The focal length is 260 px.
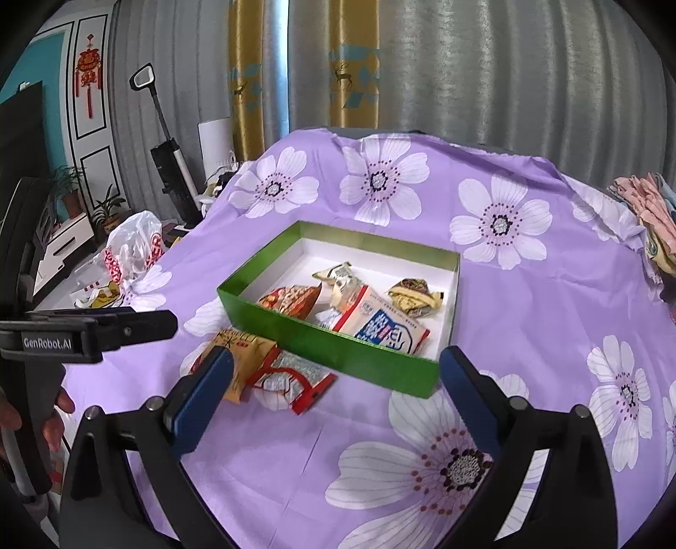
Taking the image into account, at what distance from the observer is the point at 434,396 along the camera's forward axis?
249 millimetres

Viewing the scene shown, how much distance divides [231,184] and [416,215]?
1.671 feet

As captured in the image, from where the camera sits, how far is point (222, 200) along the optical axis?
2.055ft

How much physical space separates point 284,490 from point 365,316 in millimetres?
193

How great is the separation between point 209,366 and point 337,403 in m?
0.20

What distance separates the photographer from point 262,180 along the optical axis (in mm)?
682

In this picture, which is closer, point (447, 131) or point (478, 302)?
point (478, 302)

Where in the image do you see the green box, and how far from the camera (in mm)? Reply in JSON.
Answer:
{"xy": [338, 344], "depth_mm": 248}

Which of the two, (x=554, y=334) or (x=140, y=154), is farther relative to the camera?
(x=140, y=154)

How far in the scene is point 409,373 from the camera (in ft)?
0.76

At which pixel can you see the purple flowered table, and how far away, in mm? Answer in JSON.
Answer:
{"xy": [528, 338], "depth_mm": 291}

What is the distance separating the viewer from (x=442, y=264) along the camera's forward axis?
0.37 meters

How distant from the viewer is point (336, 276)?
1.161 ft

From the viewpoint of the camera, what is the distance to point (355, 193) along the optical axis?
60.8 cm

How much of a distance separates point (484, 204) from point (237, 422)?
59.4 cm

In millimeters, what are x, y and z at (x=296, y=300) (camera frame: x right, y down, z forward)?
(-52, 29, 307)

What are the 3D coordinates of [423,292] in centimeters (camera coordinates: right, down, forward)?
(10.4, 2.1, 31.1)

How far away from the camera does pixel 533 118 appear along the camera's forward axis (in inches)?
24.84
